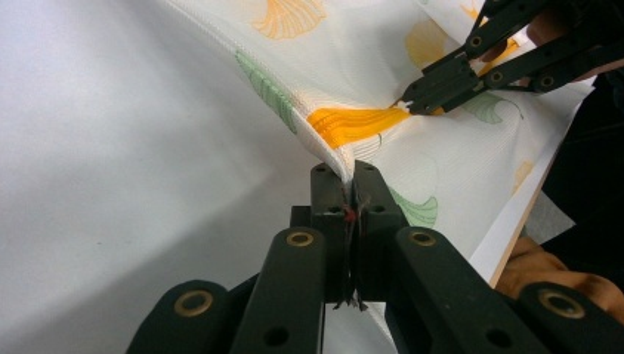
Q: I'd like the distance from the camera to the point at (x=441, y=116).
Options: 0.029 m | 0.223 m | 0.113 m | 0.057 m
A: 0.223 m
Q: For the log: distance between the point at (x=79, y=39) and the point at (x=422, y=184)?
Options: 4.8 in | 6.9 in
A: 6.9 in
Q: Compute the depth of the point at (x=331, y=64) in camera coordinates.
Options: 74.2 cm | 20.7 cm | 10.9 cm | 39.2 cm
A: 20.7 cm
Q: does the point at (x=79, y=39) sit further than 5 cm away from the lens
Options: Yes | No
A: Yes
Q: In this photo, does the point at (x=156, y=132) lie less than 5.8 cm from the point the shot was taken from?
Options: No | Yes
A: No
